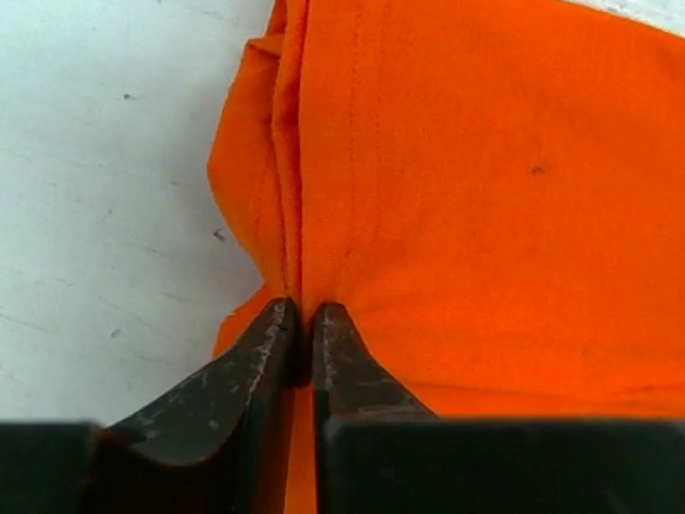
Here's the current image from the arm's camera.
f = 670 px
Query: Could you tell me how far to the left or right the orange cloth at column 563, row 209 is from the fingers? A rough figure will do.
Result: 7 cm right
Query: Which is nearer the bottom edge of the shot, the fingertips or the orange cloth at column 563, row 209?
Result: the fingertips
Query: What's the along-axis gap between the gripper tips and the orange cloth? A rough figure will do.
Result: 4 cm
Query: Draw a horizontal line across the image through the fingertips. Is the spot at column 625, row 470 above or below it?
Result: below
